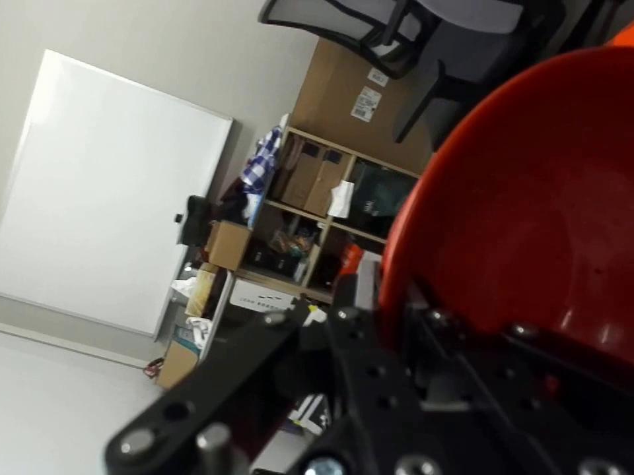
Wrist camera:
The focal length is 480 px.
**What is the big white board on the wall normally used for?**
Writing and drawing with markers

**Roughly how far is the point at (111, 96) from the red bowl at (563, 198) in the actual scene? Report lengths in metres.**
Approximately 3.00 meters

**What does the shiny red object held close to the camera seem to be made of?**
Plastic

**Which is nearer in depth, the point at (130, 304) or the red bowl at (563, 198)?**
The red bowl at (563, 198)

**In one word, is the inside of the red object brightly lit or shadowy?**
Shadowy

